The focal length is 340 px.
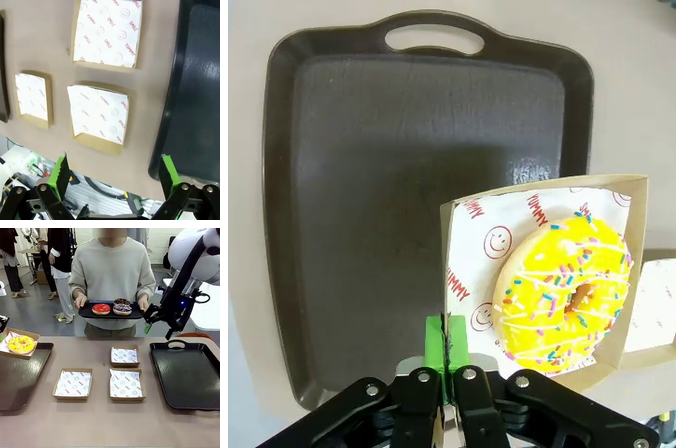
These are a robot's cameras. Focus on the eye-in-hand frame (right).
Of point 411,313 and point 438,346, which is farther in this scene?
point 411,313

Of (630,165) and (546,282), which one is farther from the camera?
(630,165)

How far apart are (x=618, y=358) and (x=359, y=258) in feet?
0.79

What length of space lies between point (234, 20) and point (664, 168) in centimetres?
49.3

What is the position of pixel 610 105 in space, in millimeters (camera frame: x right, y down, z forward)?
(165, -125, 312)

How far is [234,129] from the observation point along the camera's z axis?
271 mm

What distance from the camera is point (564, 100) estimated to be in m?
0.30

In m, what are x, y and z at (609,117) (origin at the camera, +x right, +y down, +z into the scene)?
(0.163, -0.112, 0.314)

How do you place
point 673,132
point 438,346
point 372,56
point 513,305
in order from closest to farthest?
point 438,346 < point 513,305 < point 372,56 < point 673,132

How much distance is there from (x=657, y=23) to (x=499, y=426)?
0.43 m

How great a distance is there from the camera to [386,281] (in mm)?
322

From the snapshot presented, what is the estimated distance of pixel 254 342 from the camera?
0.32m

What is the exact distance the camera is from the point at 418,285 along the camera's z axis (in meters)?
0.33

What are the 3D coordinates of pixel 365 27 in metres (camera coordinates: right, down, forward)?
(-0.074, -0.169, 0.251)

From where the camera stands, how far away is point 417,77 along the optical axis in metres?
0.28

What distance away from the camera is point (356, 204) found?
0.30 metres

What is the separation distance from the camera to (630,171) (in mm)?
330

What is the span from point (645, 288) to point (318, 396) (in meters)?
0.41

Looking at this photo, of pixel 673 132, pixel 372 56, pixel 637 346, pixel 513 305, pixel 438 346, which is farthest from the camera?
pixel 637 346

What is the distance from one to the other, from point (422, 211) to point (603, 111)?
21.1cm

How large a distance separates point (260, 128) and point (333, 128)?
74 millimetres

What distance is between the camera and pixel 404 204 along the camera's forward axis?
12.15 inches

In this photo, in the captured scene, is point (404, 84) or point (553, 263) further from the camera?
point (404, 84)
